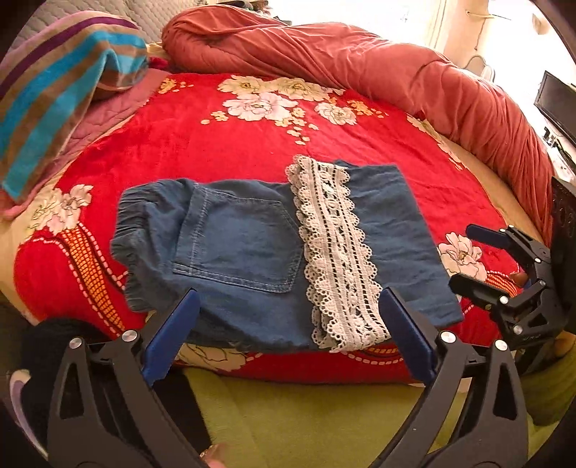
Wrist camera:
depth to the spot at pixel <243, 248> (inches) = 7.6
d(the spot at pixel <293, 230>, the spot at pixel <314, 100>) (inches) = 17.0
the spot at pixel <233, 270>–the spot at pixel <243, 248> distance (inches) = 1.1
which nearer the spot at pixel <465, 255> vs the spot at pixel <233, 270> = spot at pixel <233, 270>
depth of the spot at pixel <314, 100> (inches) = 19.3
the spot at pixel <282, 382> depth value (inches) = 6.6
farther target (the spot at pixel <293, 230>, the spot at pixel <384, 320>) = spot at pixel <293, 230>
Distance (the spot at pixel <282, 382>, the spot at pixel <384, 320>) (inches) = 5.0
